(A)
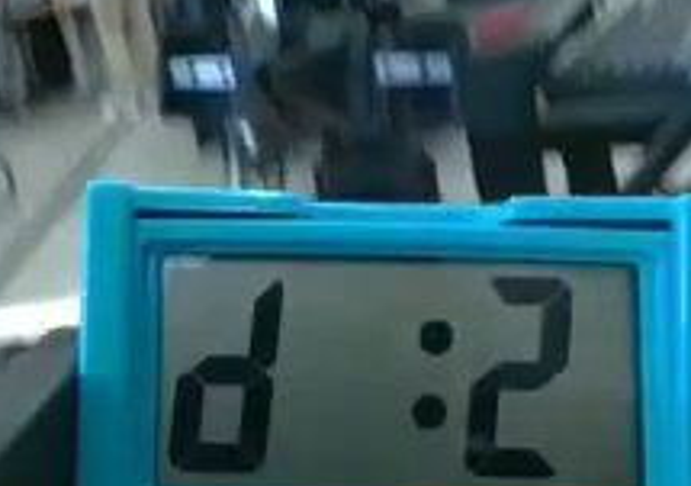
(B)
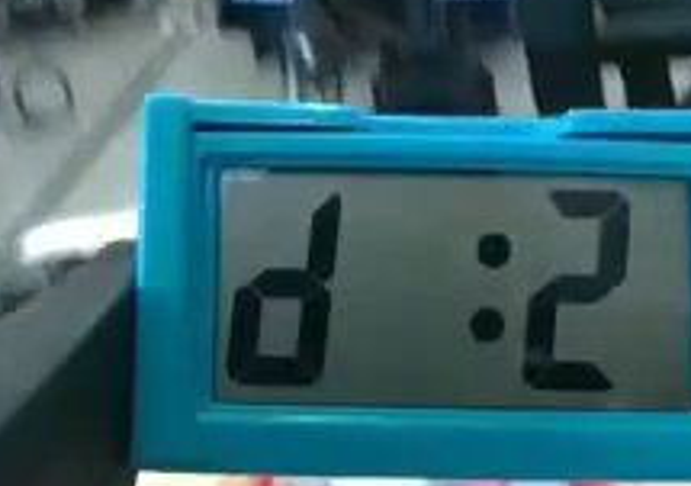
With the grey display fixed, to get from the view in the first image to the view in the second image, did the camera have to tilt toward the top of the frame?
no
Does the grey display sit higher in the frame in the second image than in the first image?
yes
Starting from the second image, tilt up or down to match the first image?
up
